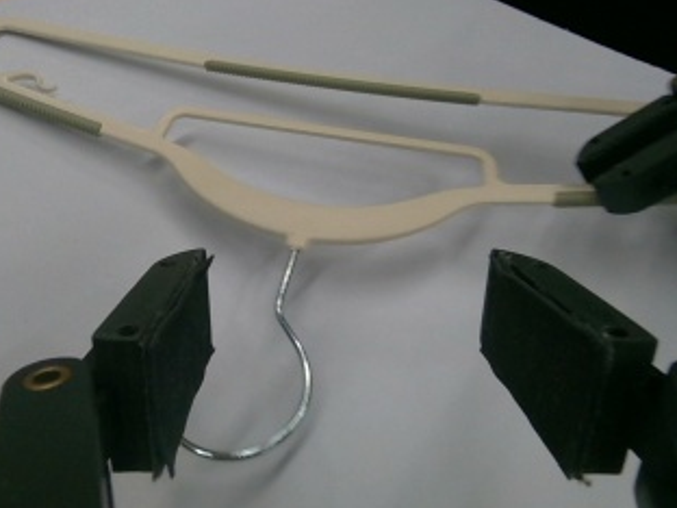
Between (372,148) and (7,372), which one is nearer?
(7,372)

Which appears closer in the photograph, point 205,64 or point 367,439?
point 367,439

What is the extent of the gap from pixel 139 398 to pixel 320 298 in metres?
0.123

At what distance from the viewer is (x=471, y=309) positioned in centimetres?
20.2

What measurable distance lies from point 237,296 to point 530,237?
14.7cm

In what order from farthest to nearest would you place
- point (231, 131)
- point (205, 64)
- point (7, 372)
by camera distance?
point (205, 64)
point (231, 131)
point (7, 372)

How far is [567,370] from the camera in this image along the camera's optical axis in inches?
3.12

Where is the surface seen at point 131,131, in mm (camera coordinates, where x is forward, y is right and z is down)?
(220, -101, -60)

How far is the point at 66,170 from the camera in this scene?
0.200 metres

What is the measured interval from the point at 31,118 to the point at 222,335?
0.152 metres

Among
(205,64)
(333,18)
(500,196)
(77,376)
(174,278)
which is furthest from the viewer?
(333,18)

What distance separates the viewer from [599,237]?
9.87 inches

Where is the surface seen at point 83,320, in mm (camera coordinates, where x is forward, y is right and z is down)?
(160, -91, 24)

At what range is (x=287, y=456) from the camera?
148mm

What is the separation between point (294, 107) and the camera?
0.267 m

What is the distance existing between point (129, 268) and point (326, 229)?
0.261 feet

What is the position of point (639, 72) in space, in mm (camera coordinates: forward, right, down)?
(390, 235, -143)

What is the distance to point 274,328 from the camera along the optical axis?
0.175 meters

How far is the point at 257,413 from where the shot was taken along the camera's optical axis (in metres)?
0.154

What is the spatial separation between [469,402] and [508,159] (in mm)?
156

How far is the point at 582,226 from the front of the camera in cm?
25.3

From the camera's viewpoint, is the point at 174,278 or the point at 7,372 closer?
the point at 174,278

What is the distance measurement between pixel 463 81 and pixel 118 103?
0.220 metres
